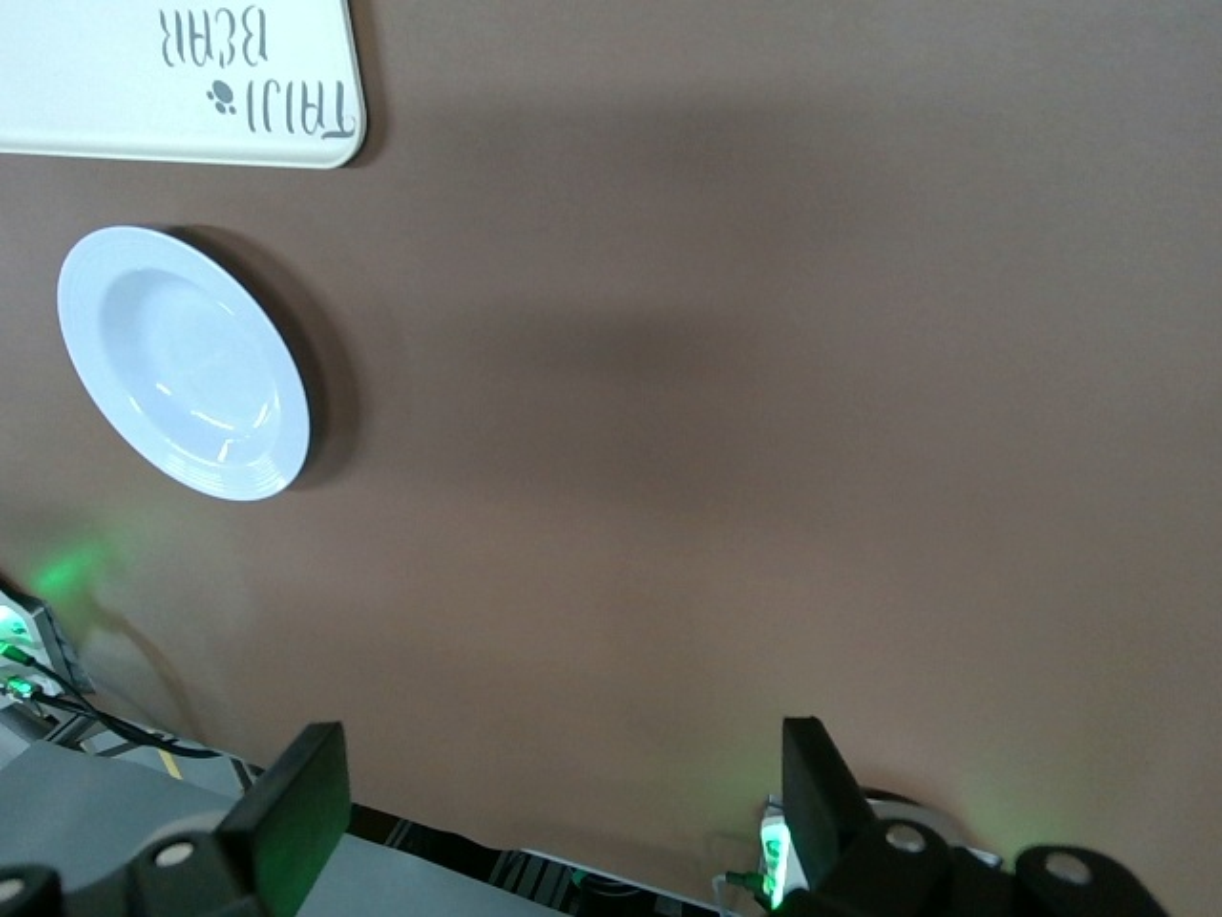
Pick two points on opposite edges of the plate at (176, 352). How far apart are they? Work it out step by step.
True size ≈ 21.7 cm
Edge pixels: (71, 251), (295, 475)
Apparent size = √((295 - 71)² + (475 - 251)²) = 317 px
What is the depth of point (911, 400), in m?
0.415
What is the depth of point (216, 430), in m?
0.588
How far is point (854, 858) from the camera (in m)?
0.102
